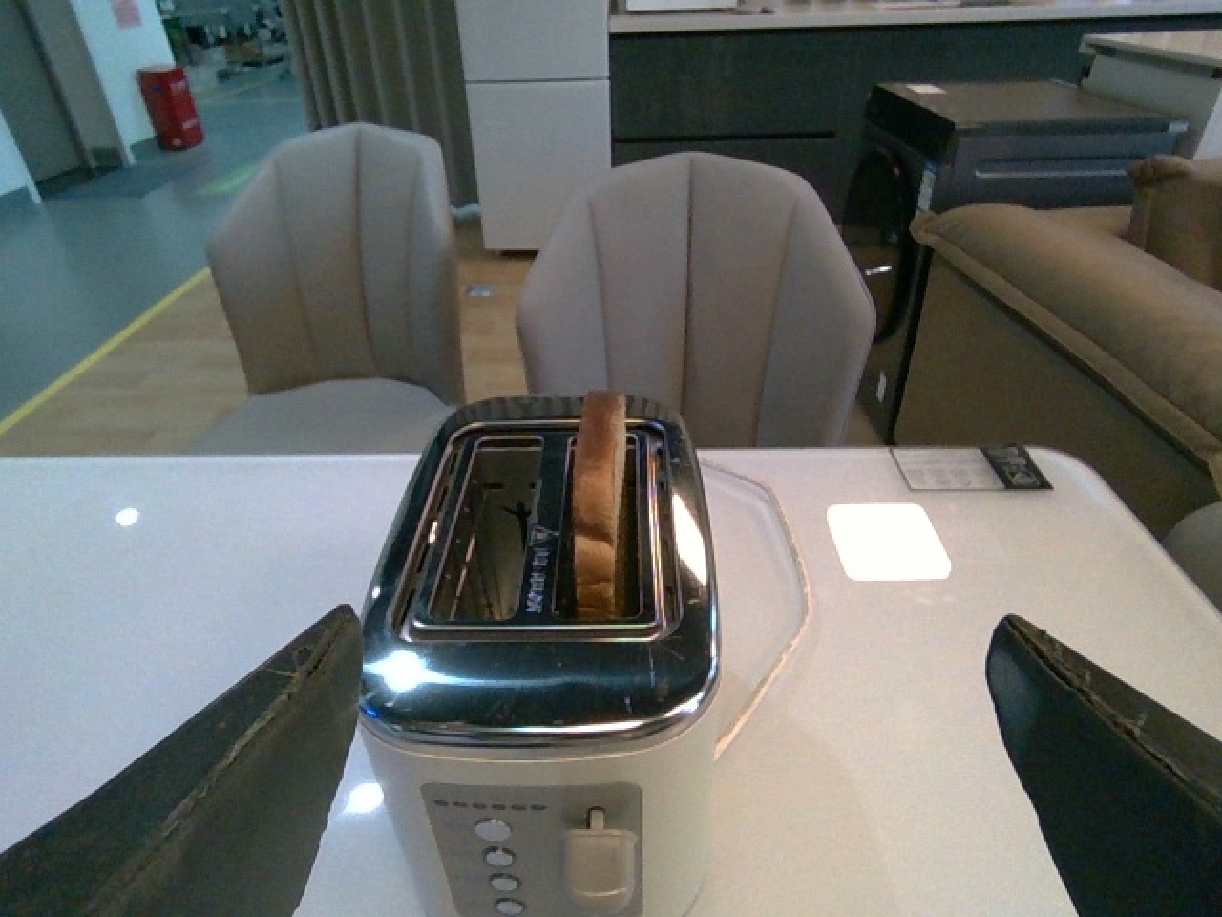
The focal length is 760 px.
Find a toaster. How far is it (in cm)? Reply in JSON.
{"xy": [547, 763], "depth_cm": 27.4}
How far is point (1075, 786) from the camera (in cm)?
8.4
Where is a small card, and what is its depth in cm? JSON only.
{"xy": [974, 467], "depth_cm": 72.8}
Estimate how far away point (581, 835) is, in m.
0.29
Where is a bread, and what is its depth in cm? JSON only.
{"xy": [604, 497], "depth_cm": 33.0}
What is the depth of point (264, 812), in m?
0.08
